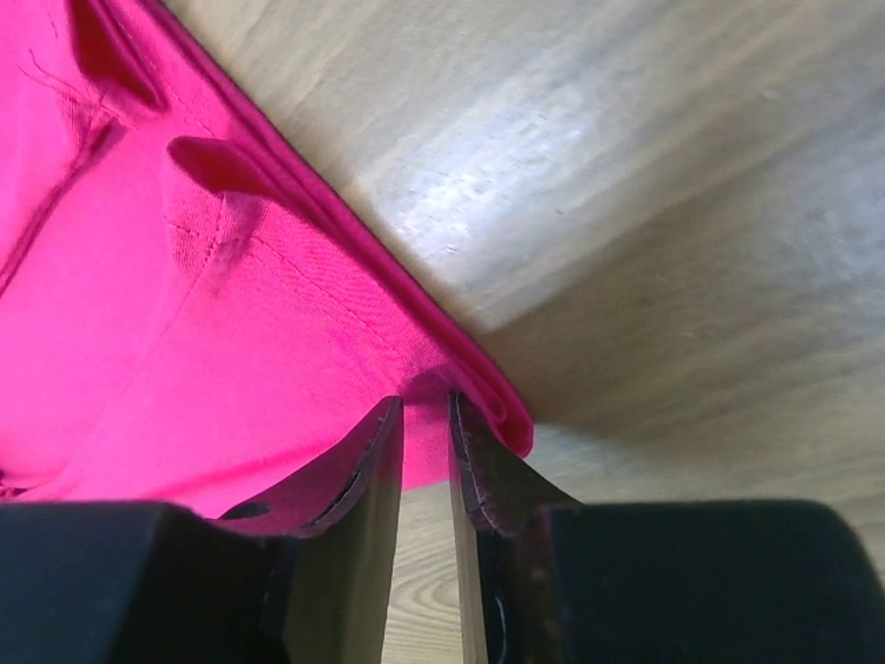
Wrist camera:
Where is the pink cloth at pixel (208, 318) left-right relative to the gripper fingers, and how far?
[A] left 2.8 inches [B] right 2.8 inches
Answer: [A]
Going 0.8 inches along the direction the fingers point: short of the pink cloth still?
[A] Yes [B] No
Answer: [A]
